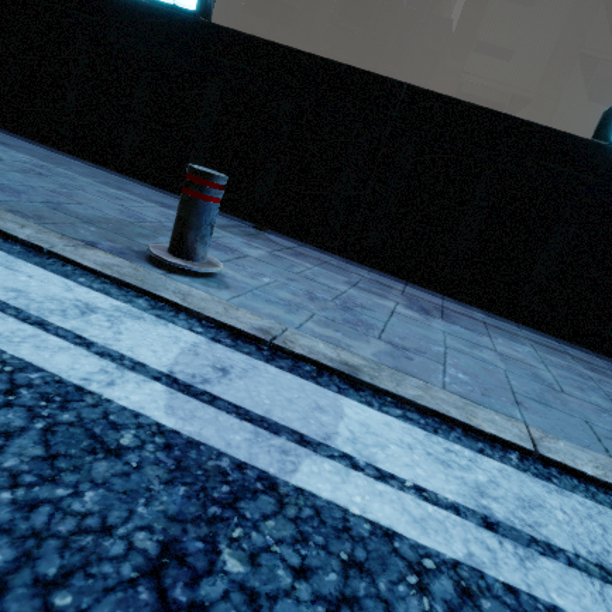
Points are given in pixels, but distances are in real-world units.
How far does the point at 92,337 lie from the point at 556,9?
218 feet

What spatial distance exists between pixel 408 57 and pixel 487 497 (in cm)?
6436

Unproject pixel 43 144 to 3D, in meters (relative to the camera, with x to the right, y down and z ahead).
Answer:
(-3.39, -2.08, 6.12)

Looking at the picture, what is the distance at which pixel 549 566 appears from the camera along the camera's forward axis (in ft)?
3.97

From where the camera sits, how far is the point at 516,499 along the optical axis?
58.2 inches

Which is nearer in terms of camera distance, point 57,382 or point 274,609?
point 274,609

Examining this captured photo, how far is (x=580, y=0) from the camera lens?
49.6m

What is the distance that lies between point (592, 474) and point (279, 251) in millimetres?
3175

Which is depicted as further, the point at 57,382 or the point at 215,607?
the point at 57,382

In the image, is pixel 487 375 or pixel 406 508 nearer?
pixel 406 508

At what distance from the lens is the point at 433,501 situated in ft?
4.38

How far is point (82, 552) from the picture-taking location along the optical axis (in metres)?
0.87

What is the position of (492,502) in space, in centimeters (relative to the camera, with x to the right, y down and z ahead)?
(61, 64, 142)

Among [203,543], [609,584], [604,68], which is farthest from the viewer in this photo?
[604,68]

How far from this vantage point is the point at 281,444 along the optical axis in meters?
1.38

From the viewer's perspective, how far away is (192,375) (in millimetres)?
1619

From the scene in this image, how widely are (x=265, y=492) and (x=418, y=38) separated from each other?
67.8 metres

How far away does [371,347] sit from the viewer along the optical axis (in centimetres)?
251

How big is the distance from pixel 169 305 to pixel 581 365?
11.5ft

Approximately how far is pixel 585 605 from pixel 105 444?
4.24ft

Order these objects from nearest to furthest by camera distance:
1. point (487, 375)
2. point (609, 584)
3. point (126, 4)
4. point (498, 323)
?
1. point (609, 584)
2. point (487, 375)
3. point (498, 323)
4. point (126, 4)

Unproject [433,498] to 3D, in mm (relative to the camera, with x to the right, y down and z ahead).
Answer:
(393, 591, 1349)

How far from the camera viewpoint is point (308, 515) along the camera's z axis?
113 cm
